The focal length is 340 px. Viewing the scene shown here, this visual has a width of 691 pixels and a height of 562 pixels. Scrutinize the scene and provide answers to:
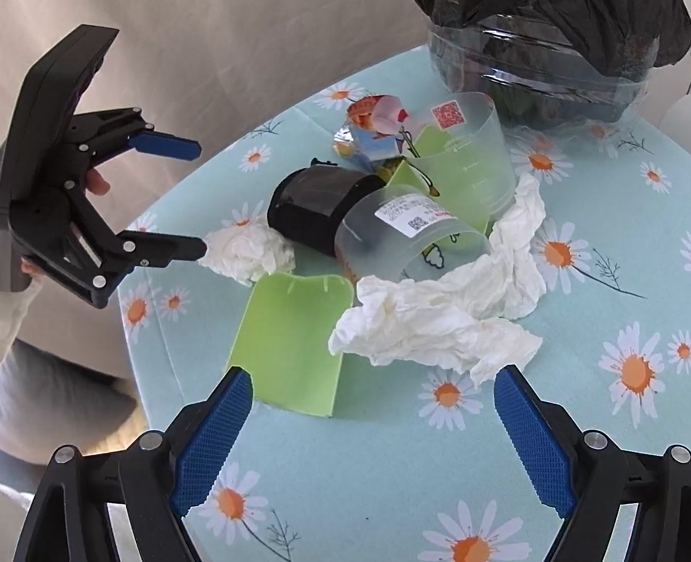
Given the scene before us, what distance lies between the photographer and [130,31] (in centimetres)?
32.2

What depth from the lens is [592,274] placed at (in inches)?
7.75

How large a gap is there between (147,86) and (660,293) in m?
0.670

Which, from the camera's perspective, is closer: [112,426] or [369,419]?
[369,419]

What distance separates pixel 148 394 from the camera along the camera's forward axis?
24.4cm

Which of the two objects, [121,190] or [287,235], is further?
[121,190]

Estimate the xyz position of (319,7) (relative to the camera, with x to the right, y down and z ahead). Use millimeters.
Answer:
(-56, -481, 461)

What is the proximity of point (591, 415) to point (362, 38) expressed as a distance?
695 mm

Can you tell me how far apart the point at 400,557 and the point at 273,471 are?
97 millimetres

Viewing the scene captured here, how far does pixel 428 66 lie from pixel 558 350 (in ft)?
1.215

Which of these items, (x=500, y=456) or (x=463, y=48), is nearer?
(x=500, y=456)

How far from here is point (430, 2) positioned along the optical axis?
201 mm

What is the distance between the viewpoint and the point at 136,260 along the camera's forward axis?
0.526ft

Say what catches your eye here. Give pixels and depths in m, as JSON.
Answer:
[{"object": "long crumpled white paper napkin", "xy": [443, 316], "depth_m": 0.147}, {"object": "daisy-print turquoise tablecloth", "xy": [371, 493], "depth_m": 0.174}]

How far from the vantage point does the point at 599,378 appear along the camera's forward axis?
165 mm

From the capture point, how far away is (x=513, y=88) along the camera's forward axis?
0.700ft

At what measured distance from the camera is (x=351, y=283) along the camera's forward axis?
19.7 centimetres

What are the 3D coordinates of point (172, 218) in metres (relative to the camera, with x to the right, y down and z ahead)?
(-0.191, -0.068, 0.339)
